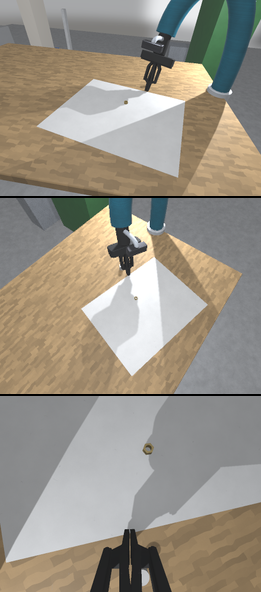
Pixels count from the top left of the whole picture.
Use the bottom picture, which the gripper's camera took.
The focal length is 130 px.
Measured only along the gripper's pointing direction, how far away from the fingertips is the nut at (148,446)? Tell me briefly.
The along-axis distance from the fingertips to the nut at (148,446) works out to 39 mm.

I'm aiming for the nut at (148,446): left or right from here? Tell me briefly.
To center on the nut at (148,446), the arm must translate right.

